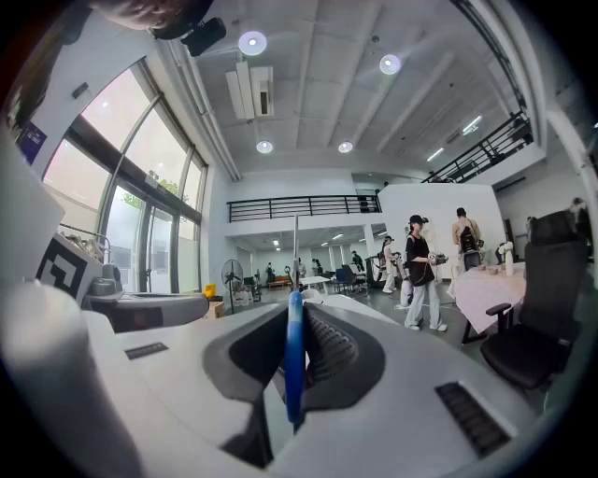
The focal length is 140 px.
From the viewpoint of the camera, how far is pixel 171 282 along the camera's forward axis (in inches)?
80.01

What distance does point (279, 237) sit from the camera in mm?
5680

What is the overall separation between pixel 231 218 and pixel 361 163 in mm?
5706

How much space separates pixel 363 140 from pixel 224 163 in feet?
17.92

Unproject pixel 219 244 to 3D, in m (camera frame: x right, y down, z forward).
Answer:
(-2.375, 0.259, 3.853)

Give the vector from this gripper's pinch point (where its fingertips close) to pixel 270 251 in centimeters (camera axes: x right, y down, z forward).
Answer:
(-144.9, 77.5, 697.8)

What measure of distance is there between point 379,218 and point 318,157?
11.362 ft

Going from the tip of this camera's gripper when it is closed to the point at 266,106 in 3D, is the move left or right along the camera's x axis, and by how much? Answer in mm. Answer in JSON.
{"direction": "left", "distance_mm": 726}

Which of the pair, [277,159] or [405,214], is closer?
[405,214]

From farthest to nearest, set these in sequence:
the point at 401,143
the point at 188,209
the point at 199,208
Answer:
1. the point at 401,143
2. the point at 199,208
3. the point at 188,209

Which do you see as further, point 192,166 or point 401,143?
point 401,143

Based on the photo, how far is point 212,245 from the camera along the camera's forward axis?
3.44m

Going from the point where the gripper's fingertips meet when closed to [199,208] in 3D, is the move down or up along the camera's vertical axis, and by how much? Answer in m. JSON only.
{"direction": "up", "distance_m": 0.787}

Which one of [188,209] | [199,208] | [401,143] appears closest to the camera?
[188,209]

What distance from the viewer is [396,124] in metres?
3.82

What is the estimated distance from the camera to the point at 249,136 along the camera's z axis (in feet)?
14.03

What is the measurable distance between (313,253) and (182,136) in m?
6.80

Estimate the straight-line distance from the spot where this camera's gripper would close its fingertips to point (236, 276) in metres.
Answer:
3.61

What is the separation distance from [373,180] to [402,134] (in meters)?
2.68

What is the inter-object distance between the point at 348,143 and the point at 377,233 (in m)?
4.35

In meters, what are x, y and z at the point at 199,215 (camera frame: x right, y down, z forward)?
(-2.638, -0.539, 3.259)

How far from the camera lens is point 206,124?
255.9 cm

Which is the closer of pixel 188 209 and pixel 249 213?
pixel 188 209

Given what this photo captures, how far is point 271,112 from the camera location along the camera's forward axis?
2917 millimetres

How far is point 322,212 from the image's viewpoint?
16.345ft

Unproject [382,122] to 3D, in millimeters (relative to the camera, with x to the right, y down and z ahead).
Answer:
(3120, -4211, 3928)

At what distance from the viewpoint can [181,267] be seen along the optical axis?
8.262 feet
